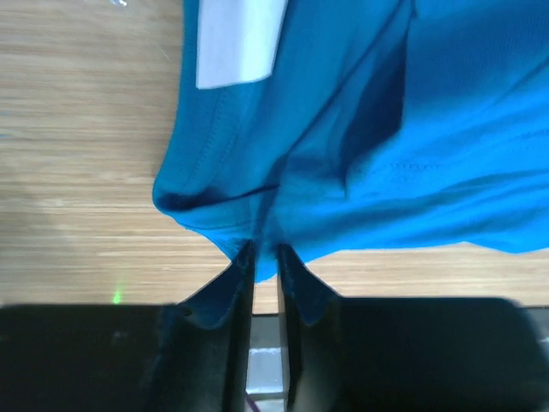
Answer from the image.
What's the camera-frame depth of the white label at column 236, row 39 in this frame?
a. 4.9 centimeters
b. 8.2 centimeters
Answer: b
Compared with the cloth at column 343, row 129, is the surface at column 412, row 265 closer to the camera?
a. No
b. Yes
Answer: a
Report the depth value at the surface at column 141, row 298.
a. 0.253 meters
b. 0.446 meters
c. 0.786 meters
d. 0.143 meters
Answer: a
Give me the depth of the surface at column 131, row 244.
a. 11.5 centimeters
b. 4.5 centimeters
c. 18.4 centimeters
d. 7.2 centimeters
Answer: c
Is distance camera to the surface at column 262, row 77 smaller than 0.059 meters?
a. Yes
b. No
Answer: b
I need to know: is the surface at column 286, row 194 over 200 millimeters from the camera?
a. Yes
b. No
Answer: b
